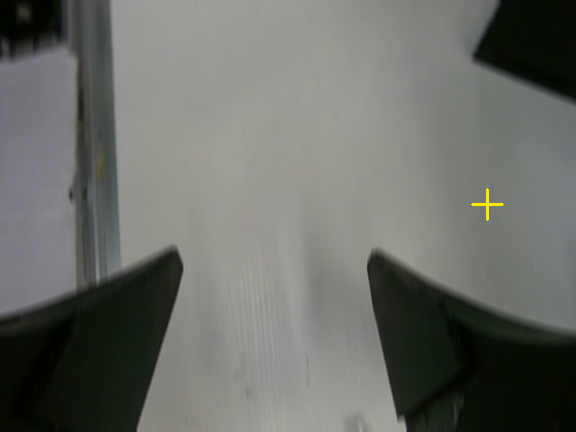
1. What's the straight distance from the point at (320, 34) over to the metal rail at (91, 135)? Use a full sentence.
In the real scene, the point at (320, 34) and the metal rail at (91, 135) are separated by 25.1 cm, point to point.
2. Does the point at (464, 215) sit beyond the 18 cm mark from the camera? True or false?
True
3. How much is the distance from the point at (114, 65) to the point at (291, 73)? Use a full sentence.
The straight-line distance between the point at (114, 65) and the point at (291, 73) is 18.4 cm.
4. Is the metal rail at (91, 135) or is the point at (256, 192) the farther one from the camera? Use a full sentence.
Of the metal rail at (91, 135) and the point at (256, 192), the one farther from the camera is the metal rail at (91, 135).
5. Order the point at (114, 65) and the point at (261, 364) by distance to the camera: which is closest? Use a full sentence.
Looking at the point at (114, 65) and the point at (261, 364), what sits nearer the lens is the point at (261, 364).
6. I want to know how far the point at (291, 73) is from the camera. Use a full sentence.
The point at (291, 73) appears at a camera distance of 31.5 cm.
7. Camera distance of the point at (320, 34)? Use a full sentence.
The distance between the lens and the point at (320, 34) is 31.6 cm.
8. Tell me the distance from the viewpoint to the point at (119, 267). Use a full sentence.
The point at (119, 267) appears at a camera distance of 31.7 cm.
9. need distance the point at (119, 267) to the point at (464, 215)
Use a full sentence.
The point at (119, 267) and the point at (464, 215) sit about 29.5 cm from each other.
